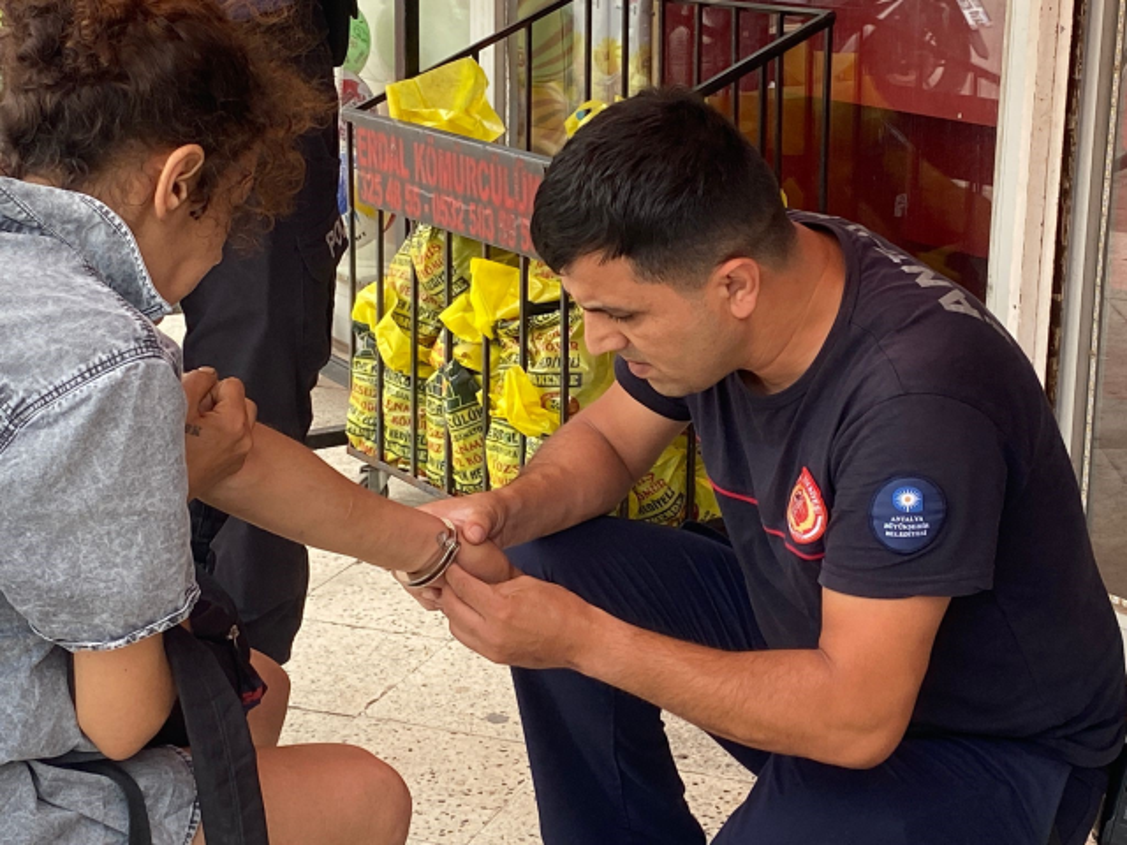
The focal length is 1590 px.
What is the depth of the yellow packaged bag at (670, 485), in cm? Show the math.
Endpoints: (679, 435), (679, 525)
Physical span ~ 19.1 cm
Span in pixels = 525 - 435 = 90 px
Distance = focal length * physical span / span in pixels = 1590 * 19.1 / 90 = 337.4 cm
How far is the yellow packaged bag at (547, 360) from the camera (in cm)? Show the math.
Endpoints: (504, 322), (570, 416)
Physical span ~ 24.7 cm
Span in pixels = sqrt((570 - 504)**2 + (416 - 322)**2) = 115 px
Distance = focal length * physical span / span in pixels = 1590 * 24.7 / 115 = 341.5 cm
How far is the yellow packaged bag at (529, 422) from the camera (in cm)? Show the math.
Endpoints: (517, 364), (496, 489)
Physical span ~ 27.5 cm
Span in pixels = sqrt((517 - 496)**2 + (489 - 364)**2) = 127 px
Distance = focal length * physical span / span in pixels = 1590 * 27.5 / 127 = 344.3 cm
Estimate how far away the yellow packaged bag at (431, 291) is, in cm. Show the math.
Endpoints: (445, 233), (392, 370)
Physical span ~ 34.7 cm
Span in pixels = sqrt((445 - 392)**2 + (370 - 233)**2) = 147 px
Distance = focal length * physical span / span in pixels = 1590 * 34.7 / 147 = 375.3 cm
